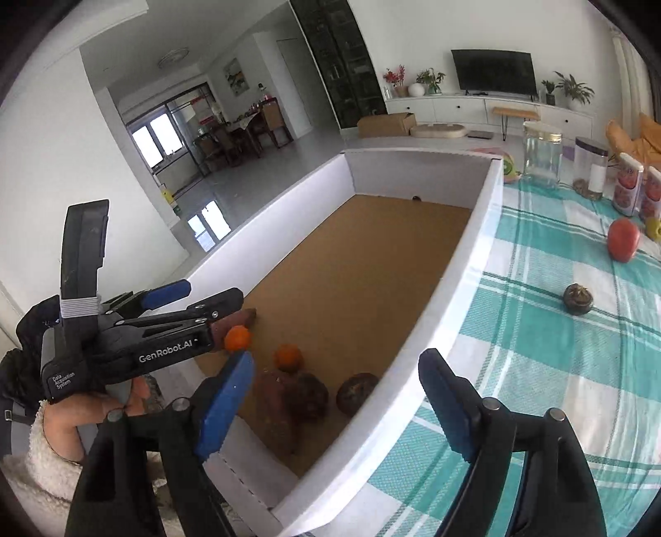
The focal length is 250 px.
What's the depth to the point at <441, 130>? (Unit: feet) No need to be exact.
7
